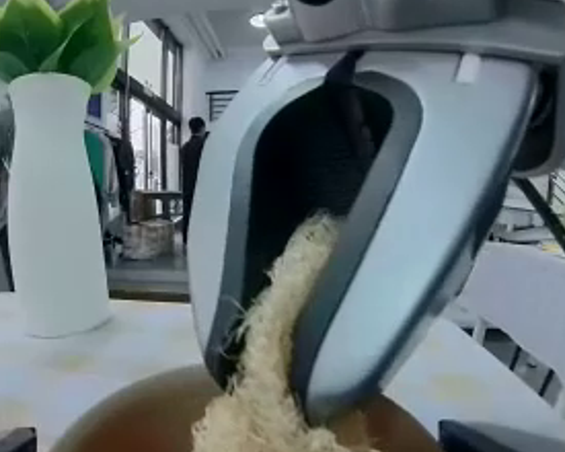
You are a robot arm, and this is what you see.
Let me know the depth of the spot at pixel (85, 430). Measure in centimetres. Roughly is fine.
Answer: 7
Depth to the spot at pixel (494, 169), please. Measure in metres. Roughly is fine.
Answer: 0.09
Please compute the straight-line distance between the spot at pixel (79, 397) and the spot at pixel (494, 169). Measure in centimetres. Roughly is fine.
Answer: 24
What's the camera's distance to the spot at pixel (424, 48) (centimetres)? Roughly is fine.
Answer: 10
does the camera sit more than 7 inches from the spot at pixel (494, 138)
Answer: no
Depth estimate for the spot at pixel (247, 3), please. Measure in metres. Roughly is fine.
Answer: 2.43
